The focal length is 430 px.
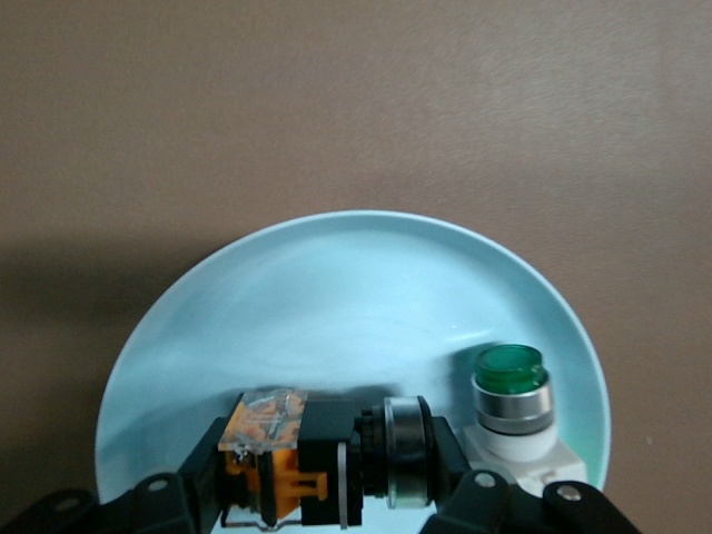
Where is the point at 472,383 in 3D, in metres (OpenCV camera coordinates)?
(0.044, 0.044, 0.169)

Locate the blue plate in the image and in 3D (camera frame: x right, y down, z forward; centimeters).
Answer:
(335, 289), at (-0.9, 0.7, 15.7)

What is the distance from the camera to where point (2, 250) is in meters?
0.148

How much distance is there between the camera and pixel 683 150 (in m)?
0.162

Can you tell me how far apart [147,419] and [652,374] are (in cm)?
20.2

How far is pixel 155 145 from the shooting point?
146 millimetres

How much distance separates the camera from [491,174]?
15.7 cm

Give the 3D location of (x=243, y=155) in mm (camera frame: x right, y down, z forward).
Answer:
(-40, -40, 149)

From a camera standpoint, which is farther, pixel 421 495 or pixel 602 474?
pixel 602 474

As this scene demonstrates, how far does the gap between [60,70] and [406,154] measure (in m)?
0.117

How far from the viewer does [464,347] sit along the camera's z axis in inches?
6.52

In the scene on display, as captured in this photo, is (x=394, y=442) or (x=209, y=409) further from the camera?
(x=209, y=409)

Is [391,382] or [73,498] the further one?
[391,382]

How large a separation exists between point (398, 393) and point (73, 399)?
0.401ft

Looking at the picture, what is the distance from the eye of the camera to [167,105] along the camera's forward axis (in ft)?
0.471

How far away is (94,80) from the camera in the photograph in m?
0.140

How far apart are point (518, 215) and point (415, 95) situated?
58mm

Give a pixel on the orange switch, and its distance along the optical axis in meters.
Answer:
(292,458), 0.129 meters

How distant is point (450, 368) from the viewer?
0.548ft
